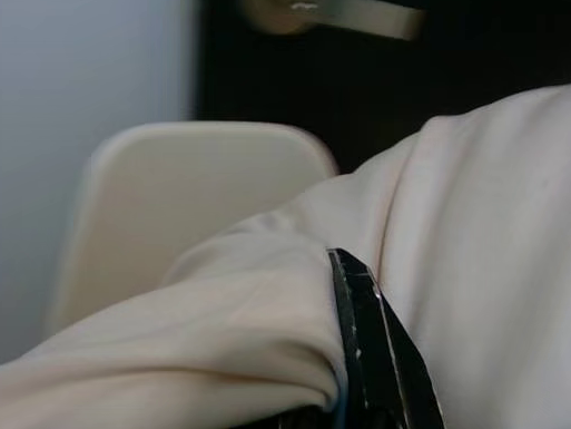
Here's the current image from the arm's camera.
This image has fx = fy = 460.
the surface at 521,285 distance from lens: 3.5 in.
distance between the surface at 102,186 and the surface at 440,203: 17.2 in.
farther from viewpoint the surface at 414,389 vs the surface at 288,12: The surface at 288,12.
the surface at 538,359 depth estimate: 3.0 in.
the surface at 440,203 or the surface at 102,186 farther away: The surface at 102,186.
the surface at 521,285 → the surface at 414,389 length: 1.4 in.
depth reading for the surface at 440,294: 3.8 in.
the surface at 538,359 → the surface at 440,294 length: 1.0 in.
